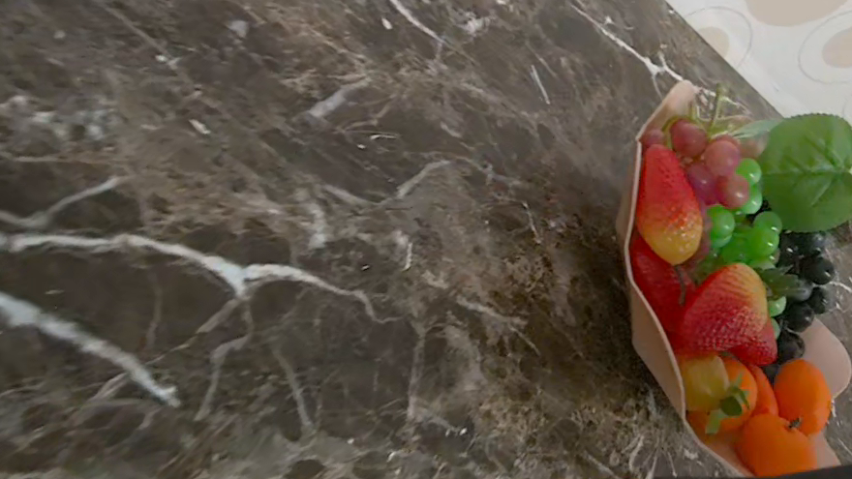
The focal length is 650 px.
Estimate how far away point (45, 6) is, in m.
0.23
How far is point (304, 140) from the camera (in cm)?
28.8
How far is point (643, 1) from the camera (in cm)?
57.7
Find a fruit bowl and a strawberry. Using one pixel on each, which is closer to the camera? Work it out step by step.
Fruit bowl: pixel (674, 105), depth ≈ 40.7 cm
Strawberry: pixel (668, 219), depth ≈ 33.7 cm
Depths: 33.7 < 40.7
Closer to the camera: strawberry
